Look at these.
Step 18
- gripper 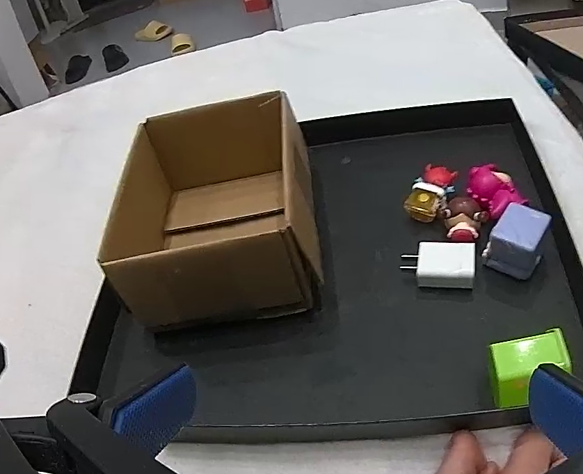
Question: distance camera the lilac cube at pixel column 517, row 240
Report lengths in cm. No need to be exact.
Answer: 37 centimetres

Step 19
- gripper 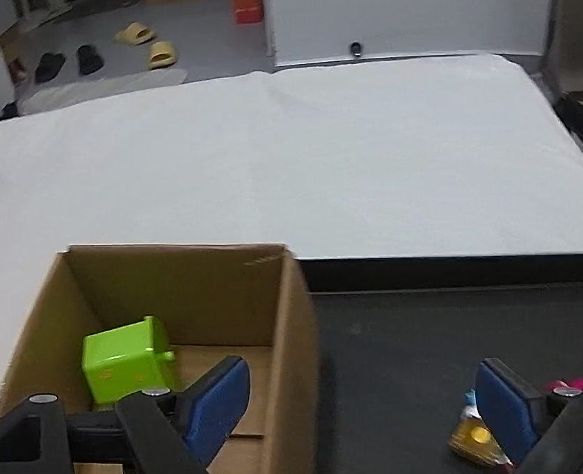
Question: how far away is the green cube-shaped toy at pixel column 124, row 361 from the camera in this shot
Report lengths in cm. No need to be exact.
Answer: 30 centimetres

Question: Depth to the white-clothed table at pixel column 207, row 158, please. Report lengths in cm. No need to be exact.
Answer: 56 centimetres

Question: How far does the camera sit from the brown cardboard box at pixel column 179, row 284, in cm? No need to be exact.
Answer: 31 centimetres

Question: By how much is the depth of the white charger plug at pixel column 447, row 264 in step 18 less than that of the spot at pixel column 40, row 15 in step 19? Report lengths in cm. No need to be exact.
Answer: 240 centimetres

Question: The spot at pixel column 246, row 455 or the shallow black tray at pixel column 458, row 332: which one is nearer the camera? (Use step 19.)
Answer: The spot at pixel column 246, row 455

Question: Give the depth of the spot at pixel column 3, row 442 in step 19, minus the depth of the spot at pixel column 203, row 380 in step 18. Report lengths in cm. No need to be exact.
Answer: -32 centimetres

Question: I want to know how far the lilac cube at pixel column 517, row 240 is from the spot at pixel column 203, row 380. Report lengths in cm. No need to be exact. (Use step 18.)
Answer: 27 centimetres

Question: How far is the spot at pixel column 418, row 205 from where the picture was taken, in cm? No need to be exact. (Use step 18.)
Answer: 45 centimetres

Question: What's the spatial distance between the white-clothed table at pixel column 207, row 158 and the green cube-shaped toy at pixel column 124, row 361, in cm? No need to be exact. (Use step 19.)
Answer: 31 centimetres

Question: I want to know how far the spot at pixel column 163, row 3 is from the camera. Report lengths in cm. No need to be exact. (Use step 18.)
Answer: 275 centimetres

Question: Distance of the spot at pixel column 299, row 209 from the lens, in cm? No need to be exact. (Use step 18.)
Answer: 40 centimetres

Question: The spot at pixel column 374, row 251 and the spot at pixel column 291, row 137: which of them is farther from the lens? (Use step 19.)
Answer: The spot at pixel column 291, row 137

